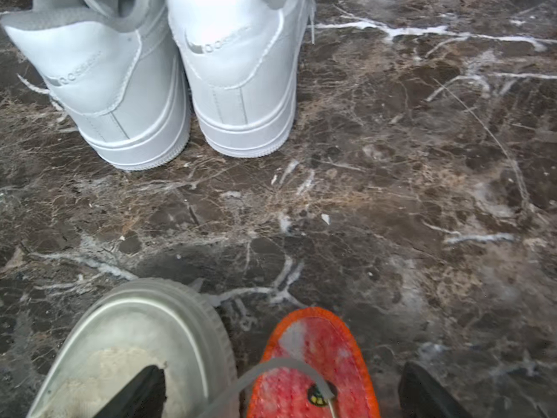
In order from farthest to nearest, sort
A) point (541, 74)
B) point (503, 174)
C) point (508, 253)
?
1. point (541, 74)
2. point (503, 174)
3. point (508, 253)

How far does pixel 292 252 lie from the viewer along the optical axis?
0.672 feet

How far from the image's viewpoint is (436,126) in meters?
0.239

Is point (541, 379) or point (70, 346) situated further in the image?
point (541, 379)

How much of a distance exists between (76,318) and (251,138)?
0.550 ft

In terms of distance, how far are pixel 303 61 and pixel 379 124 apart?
3.66 inches

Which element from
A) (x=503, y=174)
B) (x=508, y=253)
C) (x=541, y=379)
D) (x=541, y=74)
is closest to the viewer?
(x=541, y=379)

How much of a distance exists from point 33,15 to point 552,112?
360 mm

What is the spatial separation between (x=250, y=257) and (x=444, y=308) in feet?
0.438

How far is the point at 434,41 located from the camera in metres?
0.275

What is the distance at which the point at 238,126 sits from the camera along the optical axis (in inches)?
7.81

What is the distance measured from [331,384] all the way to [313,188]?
125 mm

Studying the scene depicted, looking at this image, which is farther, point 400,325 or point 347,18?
point 347,18

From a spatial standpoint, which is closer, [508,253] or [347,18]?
[508,253]

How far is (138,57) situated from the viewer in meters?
0.172

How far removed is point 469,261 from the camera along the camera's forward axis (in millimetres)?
197

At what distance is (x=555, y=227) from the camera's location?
20.3 cm

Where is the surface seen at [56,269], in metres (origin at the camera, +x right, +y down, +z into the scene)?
(-0.161, 0.041, 0.208)

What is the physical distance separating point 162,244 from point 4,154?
0.171 m

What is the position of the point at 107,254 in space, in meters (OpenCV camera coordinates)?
(-0.125, 0.031, 0.210)

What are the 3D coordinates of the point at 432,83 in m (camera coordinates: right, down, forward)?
(0.136, -0.103, 0.256)

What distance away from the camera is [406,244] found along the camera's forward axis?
0.666ft

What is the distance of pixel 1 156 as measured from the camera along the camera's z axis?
0.247m
